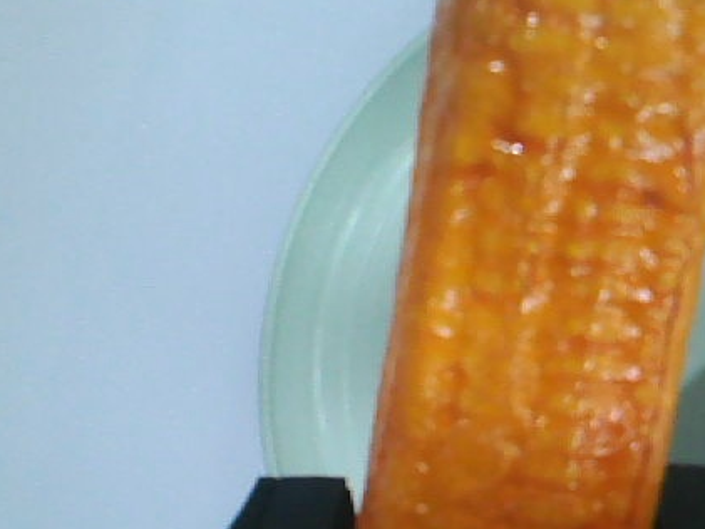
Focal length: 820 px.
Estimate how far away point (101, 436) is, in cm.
27.5
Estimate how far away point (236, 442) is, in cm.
25.4
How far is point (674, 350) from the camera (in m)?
0.093
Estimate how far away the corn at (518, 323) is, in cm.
9.3
